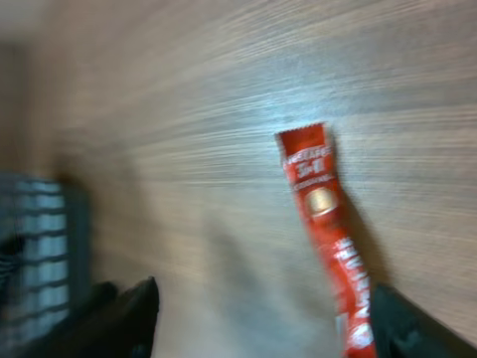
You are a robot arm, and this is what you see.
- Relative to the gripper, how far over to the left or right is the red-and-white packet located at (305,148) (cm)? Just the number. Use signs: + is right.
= +2.6
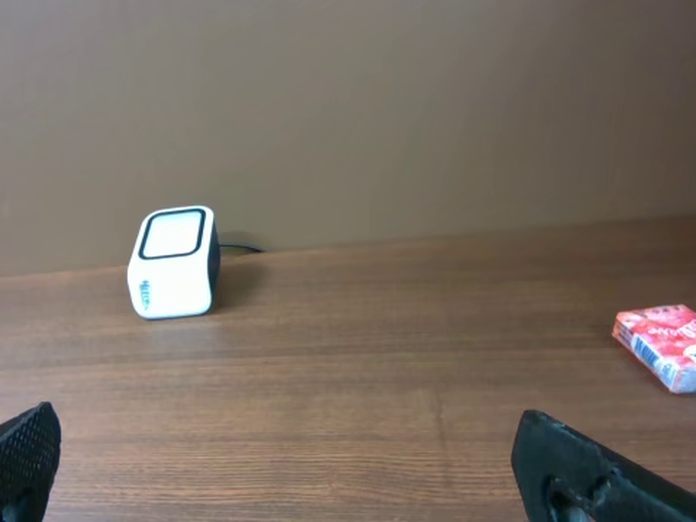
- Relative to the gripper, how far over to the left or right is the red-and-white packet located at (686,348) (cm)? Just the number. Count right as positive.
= +28.2
